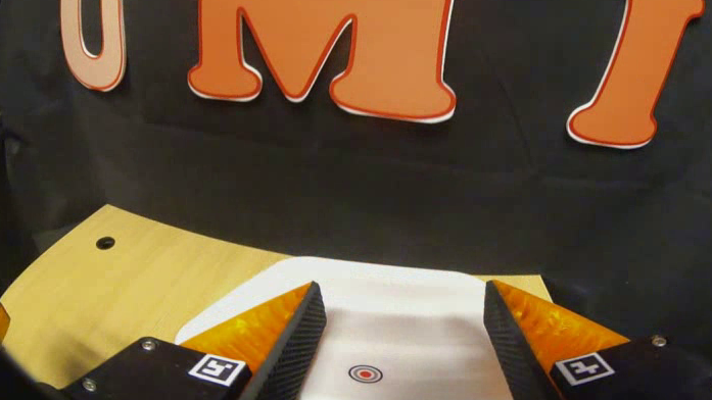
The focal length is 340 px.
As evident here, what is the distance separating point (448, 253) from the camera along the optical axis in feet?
1.72

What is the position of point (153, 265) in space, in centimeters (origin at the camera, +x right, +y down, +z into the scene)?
(-39.2, 15.9, 53.6)

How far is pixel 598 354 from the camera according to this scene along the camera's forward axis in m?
0.07

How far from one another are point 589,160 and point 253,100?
44.4cm

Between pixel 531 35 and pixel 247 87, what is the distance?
32.7 centimetres

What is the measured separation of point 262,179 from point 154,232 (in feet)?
1.20

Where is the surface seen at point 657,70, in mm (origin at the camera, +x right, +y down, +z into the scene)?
(364, -162, 241)

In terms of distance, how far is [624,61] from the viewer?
0.25 m

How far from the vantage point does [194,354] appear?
0.270 ft

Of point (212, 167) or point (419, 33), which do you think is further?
point (212, 167)

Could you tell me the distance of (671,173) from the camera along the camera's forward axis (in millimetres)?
337

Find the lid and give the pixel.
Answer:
[399, 323]

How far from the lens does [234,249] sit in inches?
24.61

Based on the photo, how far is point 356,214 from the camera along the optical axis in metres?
0.48

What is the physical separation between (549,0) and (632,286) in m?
0.65

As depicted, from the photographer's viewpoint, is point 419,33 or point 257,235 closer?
point 419,33

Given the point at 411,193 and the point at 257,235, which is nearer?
the point at 411,193

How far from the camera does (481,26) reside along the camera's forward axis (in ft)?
0.86
